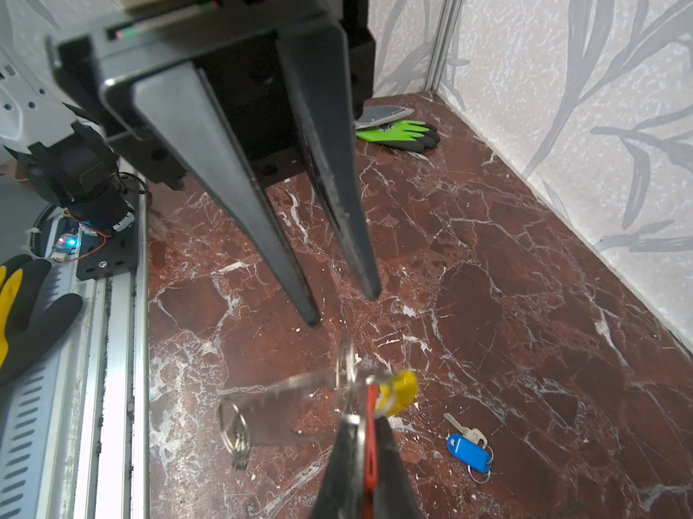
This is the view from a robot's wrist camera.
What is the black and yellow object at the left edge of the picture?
It is a work glove.
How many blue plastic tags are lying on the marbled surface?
There is one blue plastic tag on the marbled surface.
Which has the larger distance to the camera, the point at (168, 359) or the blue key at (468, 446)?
the point at (168, 359)
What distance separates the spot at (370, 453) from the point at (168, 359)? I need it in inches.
15 in
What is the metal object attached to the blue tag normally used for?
It is a key, normally used for opening and closing a lock.
